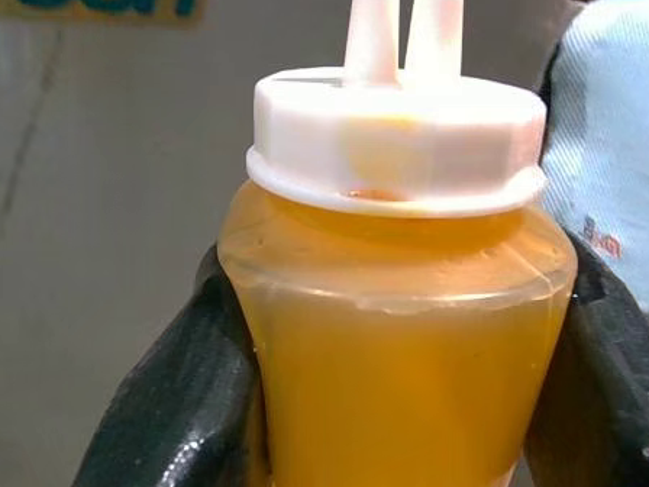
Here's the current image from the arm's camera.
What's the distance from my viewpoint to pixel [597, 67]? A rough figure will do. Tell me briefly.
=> The camera is 31 inches from pixel [597, 67].
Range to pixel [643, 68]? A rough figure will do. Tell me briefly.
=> I'd say 31 inches.
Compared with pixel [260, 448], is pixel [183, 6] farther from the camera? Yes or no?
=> yes
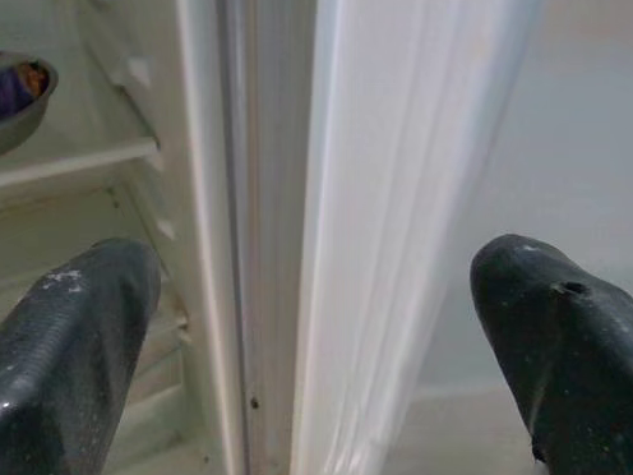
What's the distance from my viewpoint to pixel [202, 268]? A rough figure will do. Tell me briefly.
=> The camera is 14 inches from pixel [202, 268].
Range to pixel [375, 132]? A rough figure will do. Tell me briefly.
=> I'd say 7 inches.
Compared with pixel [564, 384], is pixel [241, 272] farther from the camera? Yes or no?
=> yes
